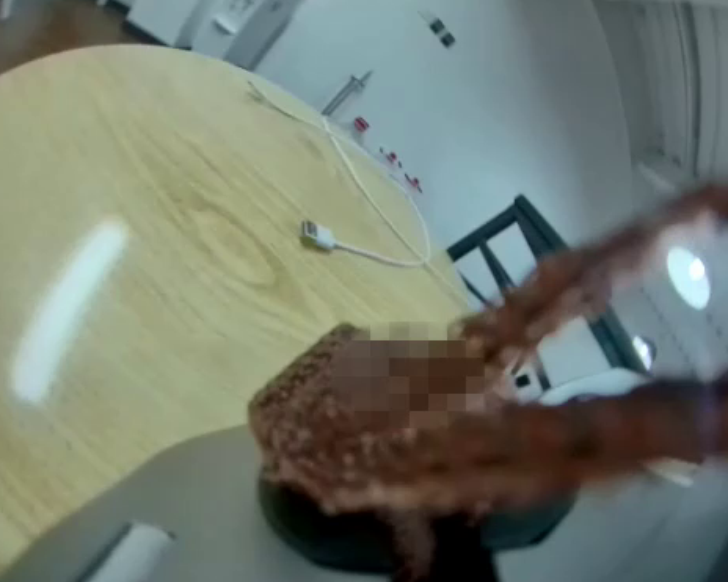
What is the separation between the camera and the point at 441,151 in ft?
5.02

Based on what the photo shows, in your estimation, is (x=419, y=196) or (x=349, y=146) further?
(x=419, y=196)

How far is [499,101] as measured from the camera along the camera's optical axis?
46.78 inches

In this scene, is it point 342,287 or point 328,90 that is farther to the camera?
point 328,90

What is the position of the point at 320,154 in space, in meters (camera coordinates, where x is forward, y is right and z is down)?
(0.249, -0.054, -0.155)

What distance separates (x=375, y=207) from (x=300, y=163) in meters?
0.11

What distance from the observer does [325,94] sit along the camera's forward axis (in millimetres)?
1313

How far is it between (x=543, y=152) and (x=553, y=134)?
0.574 ft

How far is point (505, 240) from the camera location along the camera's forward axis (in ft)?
6.61

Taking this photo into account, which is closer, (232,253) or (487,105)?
(232,253)

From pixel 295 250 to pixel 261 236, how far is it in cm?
2.4

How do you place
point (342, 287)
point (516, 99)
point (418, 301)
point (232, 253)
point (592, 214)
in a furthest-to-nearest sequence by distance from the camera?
point (592, 214)
point (516, 99)
point (418, 301)
point (342, 287)
point (232, 253)

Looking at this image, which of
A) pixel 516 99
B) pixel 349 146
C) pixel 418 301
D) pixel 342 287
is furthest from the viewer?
pixel 516 99

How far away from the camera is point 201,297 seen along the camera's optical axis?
96 millimetres

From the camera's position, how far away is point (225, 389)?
8.5 cm

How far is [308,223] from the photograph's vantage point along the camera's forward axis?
0.522 ft

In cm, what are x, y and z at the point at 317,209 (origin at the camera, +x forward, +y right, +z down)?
(19.4, -4.0, -6.8)

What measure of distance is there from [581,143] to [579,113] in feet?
0.88

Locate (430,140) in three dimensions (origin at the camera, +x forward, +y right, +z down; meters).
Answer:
(1.483, 0.458, -1.109)

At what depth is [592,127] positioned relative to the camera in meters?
1.11

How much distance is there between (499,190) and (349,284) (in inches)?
82.33

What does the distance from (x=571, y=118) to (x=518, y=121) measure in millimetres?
493

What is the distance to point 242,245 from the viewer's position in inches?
4.86
